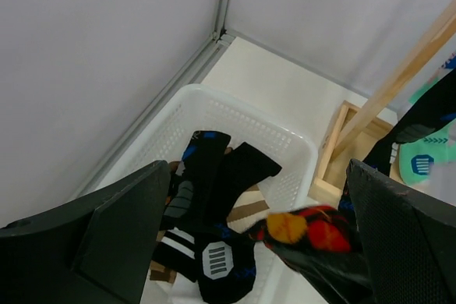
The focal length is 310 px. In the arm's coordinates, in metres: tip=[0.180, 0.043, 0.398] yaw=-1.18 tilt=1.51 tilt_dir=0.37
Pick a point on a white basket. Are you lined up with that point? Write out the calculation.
White basket: at (198, 107)
Going straight down, the gripper lands at: (195, 285)
Gap right in the image ≈ -0.032 m
Gap up in the image ≈ 0.288 m
Image right, in the arm's axes = (cos(yaw), sin(yaw)) = (cos(-1.18), sin(-1.18)) = (0.381, -0.925)
Image up, in the arm's axes = (-sin(yaw), cos(yaw)) = (0.925, 0.381)
Move = gap right × image right + gap up × image up = -0.032 × (0.381, -0.925) + 0.288 × (0.925, 0.381) = (0.254, 0.139) m
Goal = tip + move = (0.180, 0.043) + (0.254, 0.139) = (0.434, 0.182) m
Length of the move = √(0.254² + 0.139²) = 0.290 m
Lined up (within 0.02 m)? 0.290 ≥ 0.02, so no
